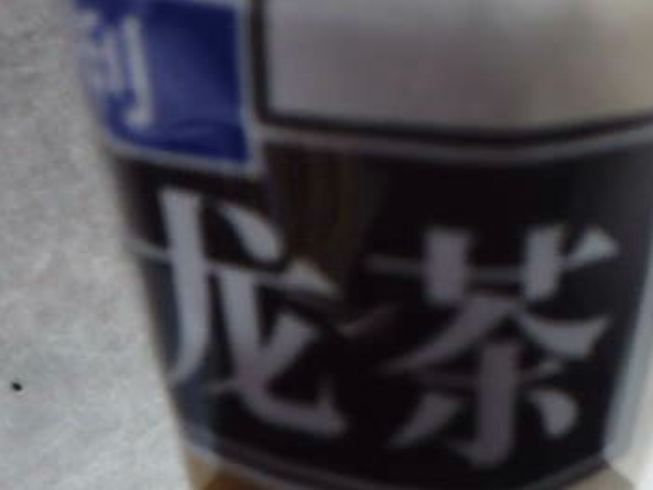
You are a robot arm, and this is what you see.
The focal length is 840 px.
Point (45, 308) is at a depth of 28.0 cm.
The distance between the camera and point (496, 400) comes out to 5.5 cm.
By my estimate, point (207, 406) is 6.2 cm from the camera.
The actual distance between point (45, 308) and point (565, 175) is close to 25.3 cm.
Checking point (428, 263) against point (141, 372), the farther from the camera turns out to be point (141, 372).
